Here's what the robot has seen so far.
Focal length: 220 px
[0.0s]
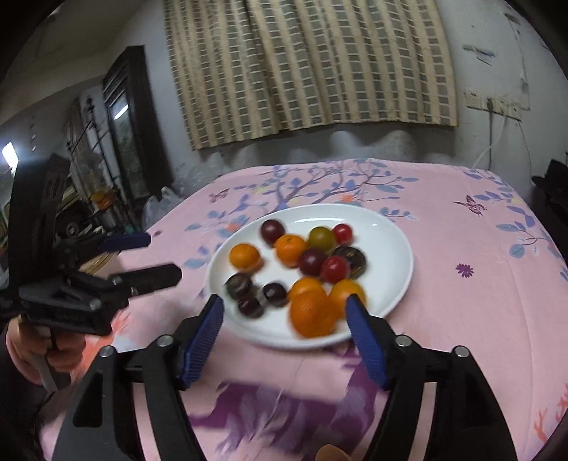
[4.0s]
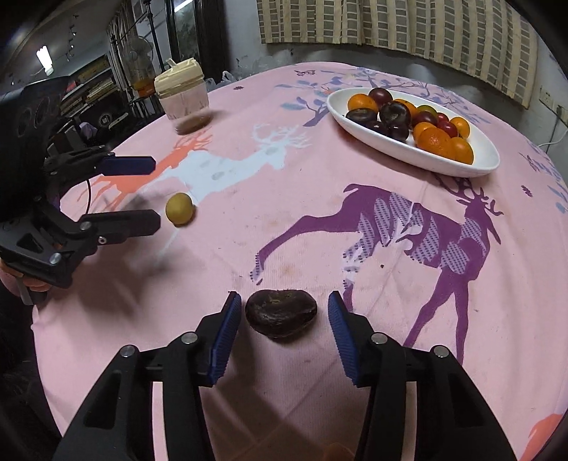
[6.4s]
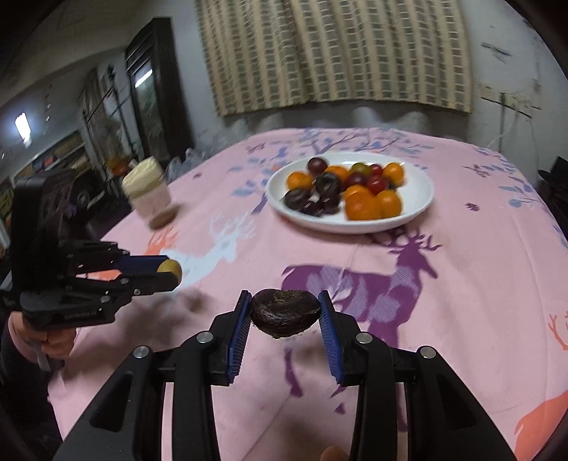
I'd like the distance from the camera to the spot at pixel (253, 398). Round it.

From where the picture was taken, the spot at pixel (253, 398) is about 13 cm away.

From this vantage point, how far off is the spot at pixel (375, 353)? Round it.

From the viewpoint of this photo, the spot at pixel (375, 353) is 7 cm away.

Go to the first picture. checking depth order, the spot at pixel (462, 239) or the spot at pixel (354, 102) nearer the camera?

When the spot at pixel (462, 239) and the spot at pixel (354, 102) are compared by distance to the camera, the closer is the spot at pixel (462, 239).

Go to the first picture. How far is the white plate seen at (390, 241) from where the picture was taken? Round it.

Seen from the camera, the white plate seen at (390, 241) lies at a depth of 26 cm.

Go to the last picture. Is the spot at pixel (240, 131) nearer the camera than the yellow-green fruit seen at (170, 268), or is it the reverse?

Between the spot at pixel (240, 131) and the yellow-green fruit seen at (170, 268), the one more in the foreground is the yellow-green fruit seen at (170, 268).

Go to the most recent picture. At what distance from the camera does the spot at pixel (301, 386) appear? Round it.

The spot at pixel (301, 386) lies at roughly 14 cm from the camera.

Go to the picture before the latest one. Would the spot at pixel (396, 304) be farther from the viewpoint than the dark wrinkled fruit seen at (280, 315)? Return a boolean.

True

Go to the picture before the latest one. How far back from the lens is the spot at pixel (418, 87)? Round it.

The spot at pixel (418, 87) has a depth from the camera of 38 cm.

